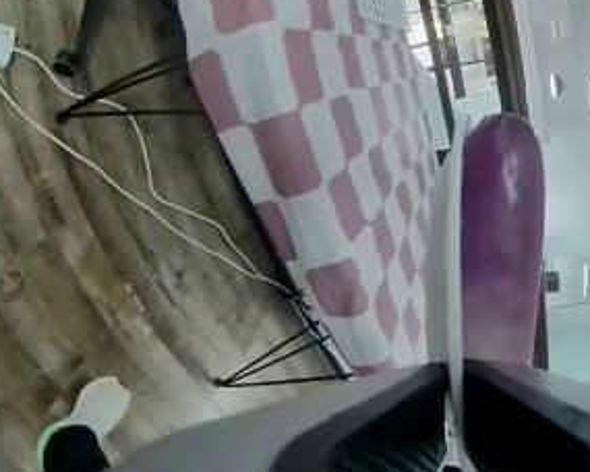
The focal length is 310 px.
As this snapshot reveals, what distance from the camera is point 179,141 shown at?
3.706ft

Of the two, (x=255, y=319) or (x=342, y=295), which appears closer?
(x=342, y=295)

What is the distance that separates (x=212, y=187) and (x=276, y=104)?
934 millimetres

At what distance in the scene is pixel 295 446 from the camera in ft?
0.234

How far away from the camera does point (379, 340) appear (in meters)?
0.452

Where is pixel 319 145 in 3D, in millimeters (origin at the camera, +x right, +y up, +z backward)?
(26, 108, -380)

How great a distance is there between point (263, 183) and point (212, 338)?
3.000 feet

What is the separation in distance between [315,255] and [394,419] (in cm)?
32.6

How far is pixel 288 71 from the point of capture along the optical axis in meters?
0.337

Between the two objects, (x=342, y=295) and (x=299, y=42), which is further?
(x=342, y=295)

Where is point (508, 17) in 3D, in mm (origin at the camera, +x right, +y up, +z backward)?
(523, 622, -602)

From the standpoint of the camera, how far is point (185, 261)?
3.678 feet

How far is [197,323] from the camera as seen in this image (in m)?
1.127

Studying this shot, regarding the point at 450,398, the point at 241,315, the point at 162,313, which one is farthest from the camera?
the point at 241,315

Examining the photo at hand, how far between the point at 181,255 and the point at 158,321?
0.720 ft

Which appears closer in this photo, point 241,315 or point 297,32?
point 297,32

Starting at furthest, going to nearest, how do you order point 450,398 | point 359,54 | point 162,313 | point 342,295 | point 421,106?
point 162,313 → point 421,106 → point 359,54 → point 342,295 → point 450,398

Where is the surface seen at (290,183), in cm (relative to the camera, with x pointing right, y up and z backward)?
(-0.6, 6.0, -37.0)

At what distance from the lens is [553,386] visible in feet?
0.212

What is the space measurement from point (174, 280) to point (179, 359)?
0.247 meters

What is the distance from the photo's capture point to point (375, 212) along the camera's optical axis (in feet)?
1.604

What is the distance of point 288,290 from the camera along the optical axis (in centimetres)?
144.1

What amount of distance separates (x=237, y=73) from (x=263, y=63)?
0.034 meters
